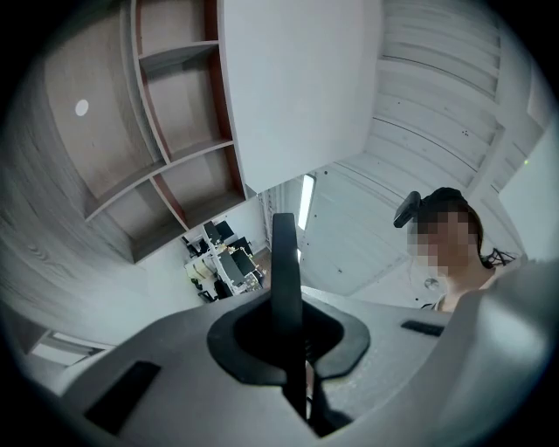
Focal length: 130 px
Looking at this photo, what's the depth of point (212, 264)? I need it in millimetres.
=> approx. 2734 mm
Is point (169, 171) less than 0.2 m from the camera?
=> no
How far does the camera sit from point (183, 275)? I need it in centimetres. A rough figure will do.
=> approx. 238 cm
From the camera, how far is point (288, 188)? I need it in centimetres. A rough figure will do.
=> approx. 305 cm
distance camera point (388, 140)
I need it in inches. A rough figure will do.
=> approx. 43 in
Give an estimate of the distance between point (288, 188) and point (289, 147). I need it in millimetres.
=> approx. 2380 mm
